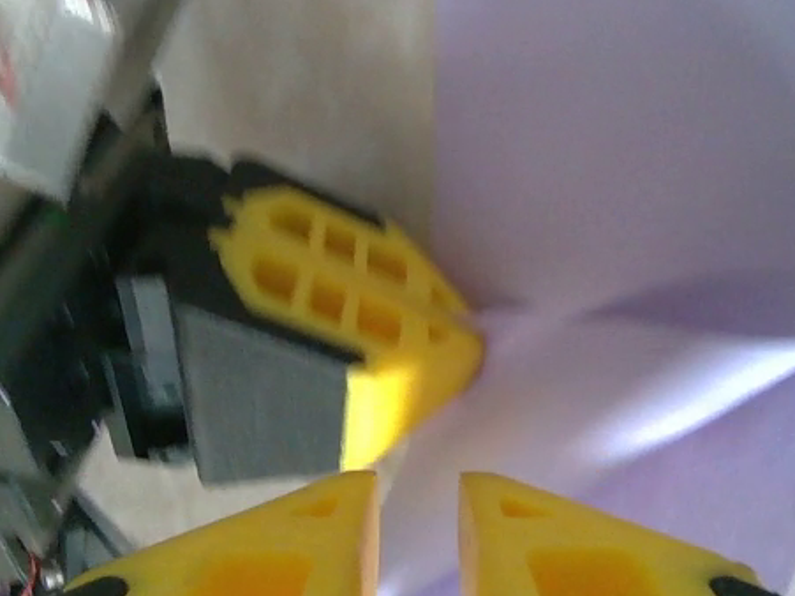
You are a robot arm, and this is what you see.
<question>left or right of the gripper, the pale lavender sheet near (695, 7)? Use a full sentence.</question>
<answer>From the hand's current position, the pale lavender sheet near (695, 7) is to the right.</answer>
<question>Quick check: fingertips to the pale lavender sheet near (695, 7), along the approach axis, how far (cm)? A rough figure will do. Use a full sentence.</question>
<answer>Depth-wise, along the approach, the pale lavender sheet near (695, 7) lies in front of the fingers by 6 centimetres.</answer>
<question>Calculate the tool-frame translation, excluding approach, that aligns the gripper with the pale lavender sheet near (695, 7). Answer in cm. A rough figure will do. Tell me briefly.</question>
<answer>Go 5 centimetres to the right and 6 centimetres up.</answer>
